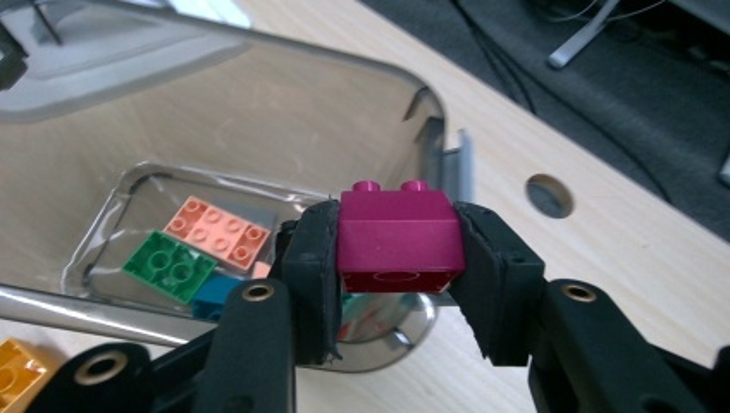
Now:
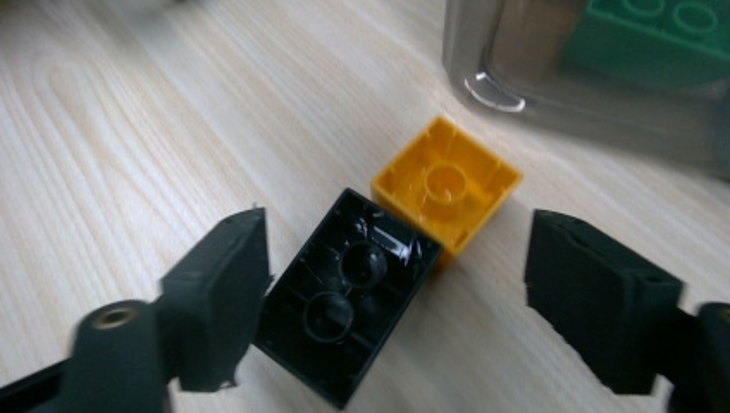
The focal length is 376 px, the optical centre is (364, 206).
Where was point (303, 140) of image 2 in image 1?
out of view
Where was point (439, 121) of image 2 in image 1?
[8, 339]
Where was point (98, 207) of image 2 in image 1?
out of view
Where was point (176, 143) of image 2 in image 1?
out of view
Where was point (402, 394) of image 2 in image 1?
out of view
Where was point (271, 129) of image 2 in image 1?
out of view
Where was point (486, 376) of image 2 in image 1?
out of view
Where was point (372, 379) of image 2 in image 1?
out of view
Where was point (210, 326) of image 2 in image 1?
on the gripper
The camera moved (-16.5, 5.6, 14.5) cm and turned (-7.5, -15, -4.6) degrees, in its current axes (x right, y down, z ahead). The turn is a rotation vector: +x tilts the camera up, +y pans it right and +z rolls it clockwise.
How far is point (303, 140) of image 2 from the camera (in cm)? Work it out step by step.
Match in image 1: out of view, so can't triangulate
Depth ≈ 14.1 cm
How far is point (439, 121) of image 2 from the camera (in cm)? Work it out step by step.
Match in image 1: (8, 339)
Lens distortion: small
With the camera's turn undone = (8, 339) rotated by (7.5, 15, 4.6) degrees = (162, 248)
Disparity in x = 162 - 439 = -277 px
Pixels from centre = 162 - 364 = -202 px
Depth = (focal length × move right - pixels from centre × move ahead) / disparity = (376 × (-16.5) - (-202) × 14.5) / (-277) = (-6204 - (-2929)) / (-277) = -3275 / (-277) = 11.8 cm
